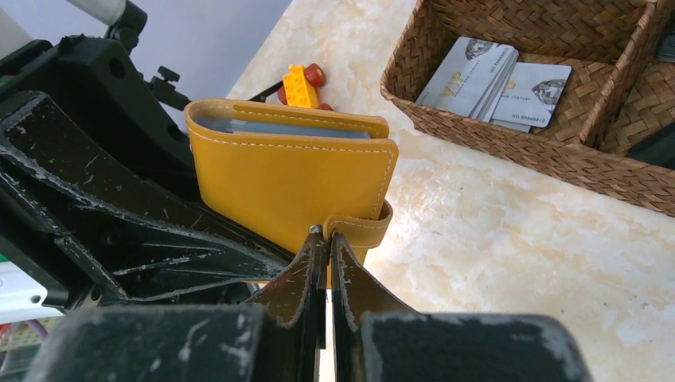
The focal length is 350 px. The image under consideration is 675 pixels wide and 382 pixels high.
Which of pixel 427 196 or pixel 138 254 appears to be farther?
pixel 427 196

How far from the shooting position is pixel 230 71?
596mm

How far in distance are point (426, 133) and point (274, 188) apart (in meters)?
0.234

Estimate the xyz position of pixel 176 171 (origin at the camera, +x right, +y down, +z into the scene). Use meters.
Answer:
(-0.071, -0.010, 0.151)

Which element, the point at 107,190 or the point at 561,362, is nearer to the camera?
the point at 561,362

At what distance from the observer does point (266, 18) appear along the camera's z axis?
1.868 feet

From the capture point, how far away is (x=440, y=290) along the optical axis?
0.292 meters

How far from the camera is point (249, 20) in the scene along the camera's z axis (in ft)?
1.830

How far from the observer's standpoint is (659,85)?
9.29 inches

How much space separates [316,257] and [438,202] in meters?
0.223

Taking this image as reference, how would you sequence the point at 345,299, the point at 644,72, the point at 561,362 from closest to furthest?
the point at 561,362
the point at 345,299
the point at 644,72

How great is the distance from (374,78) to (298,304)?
0.351m

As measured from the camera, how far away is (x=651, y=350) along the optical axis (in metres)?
0.211

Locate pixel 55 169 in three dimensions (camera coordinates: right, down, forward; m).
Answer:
(-0.086, -0.007, 0.103)

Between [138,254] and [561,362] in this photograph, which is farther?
[138,254]

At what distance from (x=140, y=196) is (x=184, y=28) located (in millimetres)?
489

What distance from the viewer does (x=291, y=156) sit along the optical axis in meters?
0.119

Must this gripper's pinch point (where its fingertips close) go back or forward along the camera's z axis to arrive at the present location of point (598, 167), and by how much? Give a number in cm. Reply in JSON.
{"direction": "forward", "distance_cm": 4.6}

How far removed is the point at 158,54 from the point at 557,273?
0.578m

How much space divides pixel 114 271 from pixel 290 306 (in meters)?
0.109

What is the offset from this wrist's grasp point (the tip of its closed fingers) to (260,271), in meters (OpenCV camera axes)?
(-0.032, 0.016, 0.010)

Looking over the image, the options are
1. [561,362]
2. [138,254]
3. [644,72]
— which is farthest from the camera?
[644,72]

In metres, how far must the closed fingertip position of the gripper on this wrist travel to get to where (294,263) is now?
0.043

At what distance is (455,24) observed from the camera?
11.95 inches

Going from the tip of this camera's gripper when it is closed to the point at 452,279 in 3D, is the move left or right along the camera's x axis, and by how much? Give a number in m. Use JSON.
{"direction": "right", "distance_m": 0.101}

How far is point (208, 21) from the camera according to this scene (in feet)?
1.728

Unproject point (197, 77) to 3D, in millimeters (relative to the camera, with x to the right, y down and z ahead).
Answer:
(-235, -194, 572)
